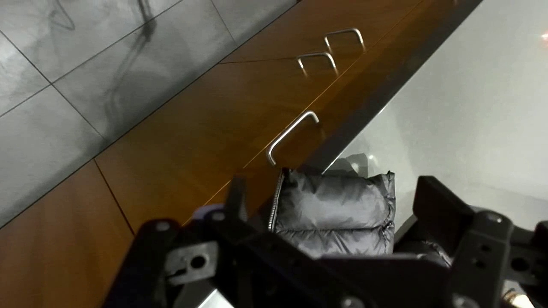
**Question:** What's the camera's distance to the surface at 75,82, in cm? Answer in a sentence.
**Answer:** The surface at 75,82 appears at a camera distance of 102.8 cm.

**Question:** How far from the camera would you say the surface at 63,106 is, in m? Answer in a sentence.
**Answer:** From the lens, the surface at 63,106 is about 1.023 m away.

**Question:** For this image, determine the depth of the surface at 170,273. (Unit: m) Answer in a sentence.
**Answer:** The distance from the camera to the surface at 170,273 is 0.091 m.

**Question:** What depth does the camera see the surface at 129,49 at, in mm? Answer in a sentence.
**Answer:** Along the camera's viewing axis, the surface at 129,49 is 1093 mm out.

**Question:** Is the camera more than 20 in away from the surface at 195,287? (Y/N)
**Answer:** N

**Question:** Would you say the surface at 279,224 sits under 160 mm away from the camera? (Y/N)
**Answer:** N

